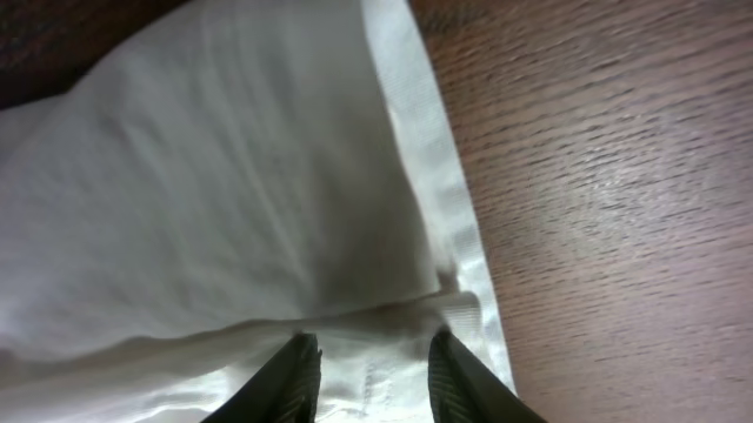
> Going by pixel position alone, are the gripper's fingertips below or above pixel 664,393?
Above.
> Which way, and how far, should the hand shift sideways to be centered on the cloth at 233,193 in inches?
Left: 1.2 inches.
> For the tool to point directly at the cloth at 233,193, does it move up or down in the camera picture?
Up.
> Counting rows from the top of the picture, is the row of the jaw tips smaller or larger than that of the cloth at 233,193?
Larger.
